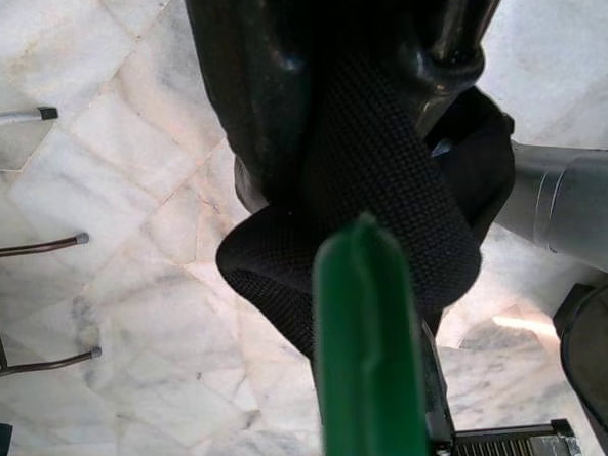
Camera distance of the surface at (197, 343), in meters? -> Somewhere near 1.185 meters.
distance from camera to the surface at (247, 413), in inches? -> 52.4 inches or so.
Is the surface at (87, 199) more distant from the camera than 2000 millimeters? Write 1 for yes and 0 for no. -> 0
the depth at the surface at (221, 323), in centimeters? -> That's 114.6 centimeters.
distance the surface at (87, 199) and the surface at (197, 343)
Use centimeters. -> Around 51.4 centimeters, point to point.
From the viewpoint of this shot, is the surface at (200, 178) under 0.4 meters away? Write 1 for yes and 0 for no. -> 0
